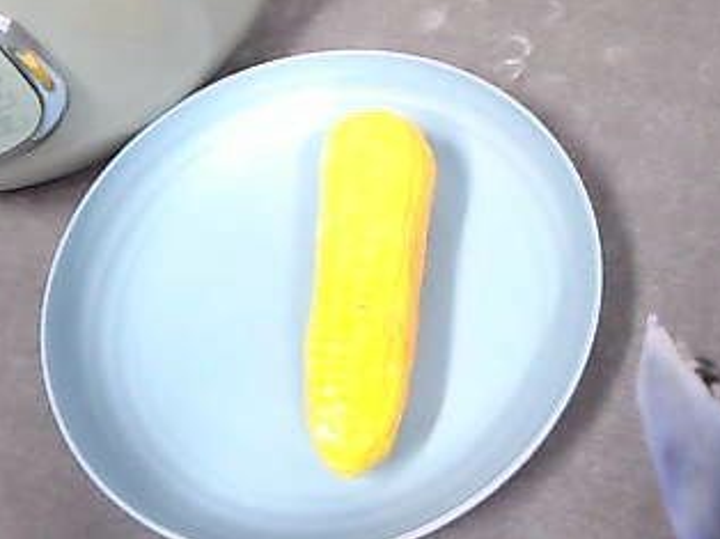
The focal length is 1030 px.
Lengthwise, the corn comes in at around 12.9cm.
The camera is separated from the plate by 38.8cm.
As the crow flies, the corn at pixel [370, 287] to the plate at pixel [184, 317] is 8.5cm.
